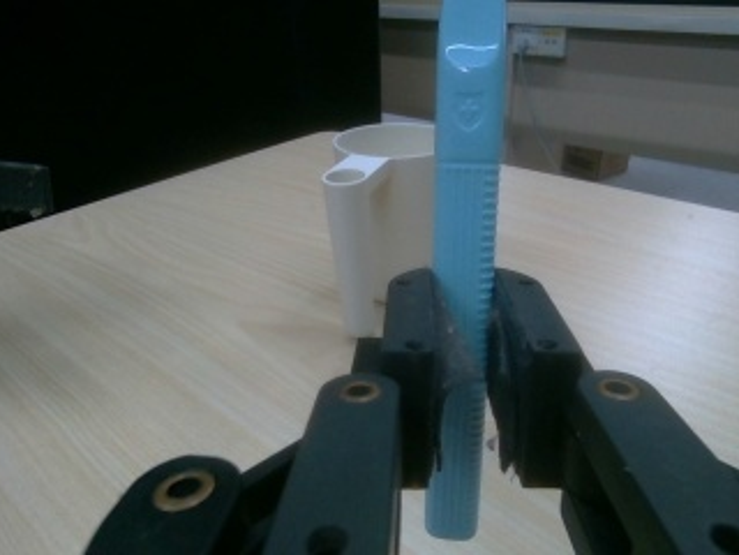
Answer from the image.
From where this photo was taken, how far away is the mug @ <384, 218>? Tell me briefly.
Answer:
Roughly 28.4 cm.
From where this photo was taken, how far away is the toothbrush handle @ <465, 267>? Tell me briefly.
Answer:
Roughly 8.2 cm.
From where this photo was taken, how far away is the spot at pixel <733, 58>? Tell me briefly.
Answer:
Roughly 117.0 cm.
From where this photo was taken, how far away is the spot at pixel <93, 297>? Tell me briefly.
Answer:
Roughly 35.5 cm.
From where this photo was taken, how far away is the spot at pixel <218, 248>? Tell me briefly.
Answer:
Roughly 40.6 cm.
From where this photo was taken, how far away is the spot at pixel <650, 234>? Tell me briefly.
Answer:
Roughly 38.3 cm.
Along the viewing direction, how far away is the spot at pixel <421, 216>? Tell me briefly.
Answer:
28.5 cm, roughly.
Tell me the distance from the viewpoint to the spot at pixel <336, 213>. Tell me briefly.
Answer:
24.7 cm.
